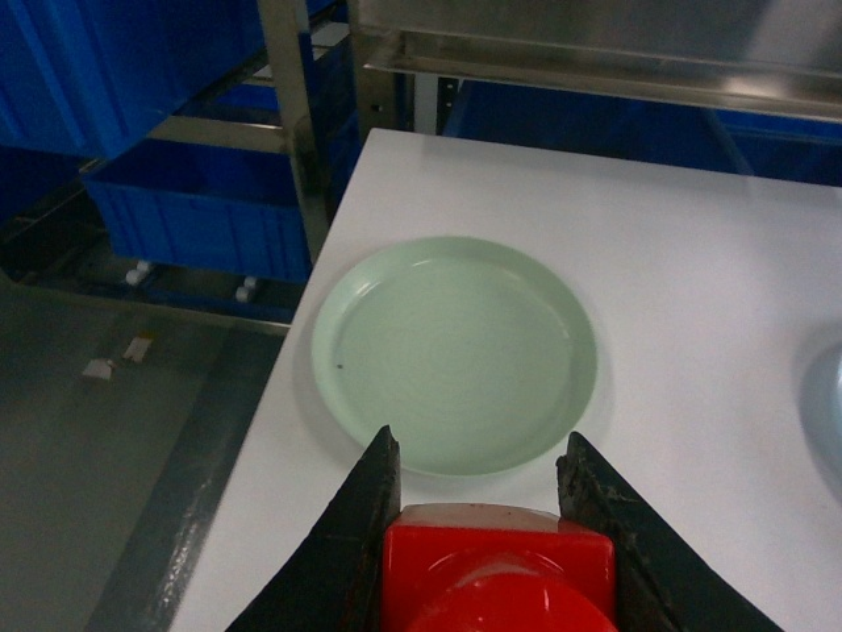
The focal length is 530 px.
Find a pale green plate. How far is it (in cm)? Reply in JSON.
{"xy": [454, 354], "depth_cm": 34.6}
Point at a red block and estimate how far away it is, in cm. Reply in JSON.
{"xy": [499, 581], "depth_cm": 6.4}
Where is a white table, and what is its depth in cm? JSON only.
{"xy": [686, 290], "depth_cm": 39.1}
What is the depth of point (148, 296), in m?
0.97
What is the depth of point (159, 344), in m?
1.21
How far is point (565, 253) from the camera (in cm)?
40.8
